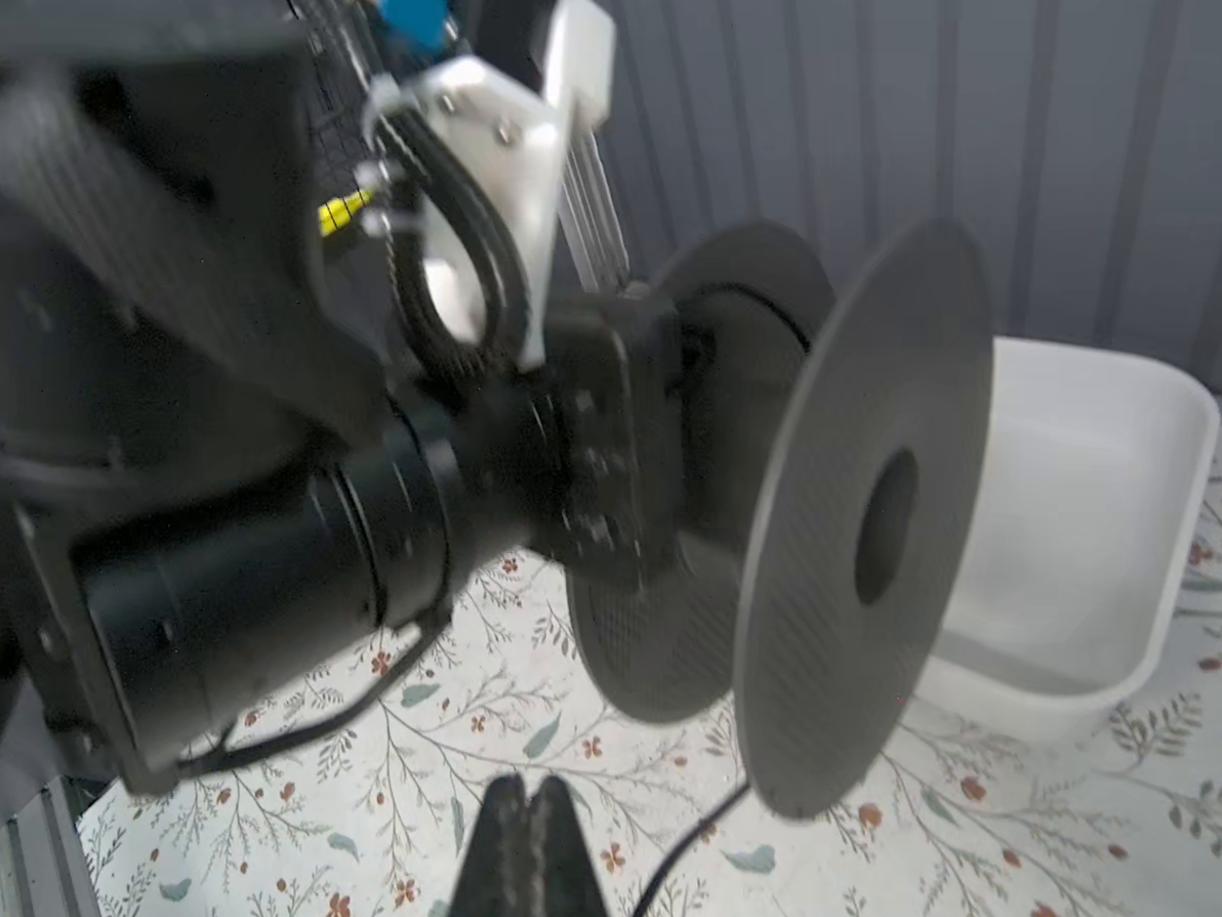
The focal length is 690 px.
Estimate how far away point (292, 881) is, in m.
0.454
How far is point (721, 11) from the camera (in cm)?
56.8
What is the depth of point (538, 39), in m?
0.167
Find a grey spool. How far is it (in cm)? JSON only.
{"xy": [877, 452], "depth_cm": 22.3}
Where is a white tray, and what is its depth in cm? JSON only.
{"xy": [1102, 423], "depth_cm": 45.3}
